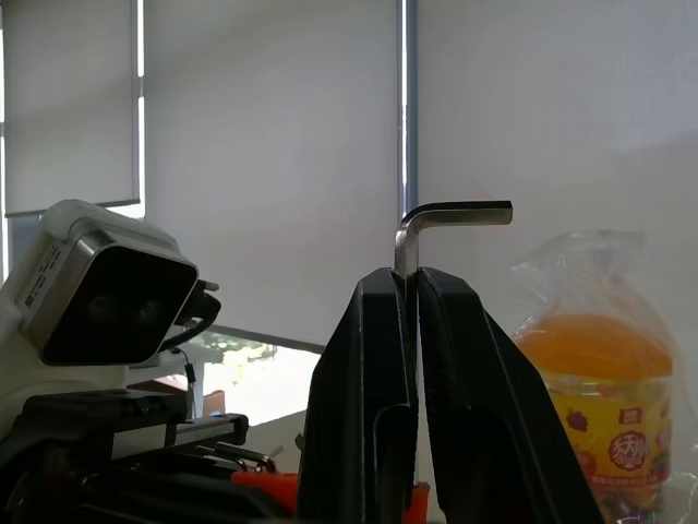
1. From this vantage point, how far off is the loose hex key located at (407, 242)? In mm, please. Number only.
100
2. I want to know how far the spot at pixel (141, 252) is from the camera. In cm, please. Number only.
13.2
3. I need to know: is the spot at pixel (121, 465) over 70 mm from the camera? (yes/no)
Yes.
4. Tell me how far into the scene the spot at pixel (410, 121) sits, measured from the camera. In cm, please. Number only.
86.7
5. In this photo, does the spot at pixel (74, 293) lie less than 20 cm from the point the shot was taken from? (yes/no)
Yes.
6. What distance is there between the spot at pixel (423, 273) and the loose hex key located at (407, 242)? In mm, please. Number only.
11
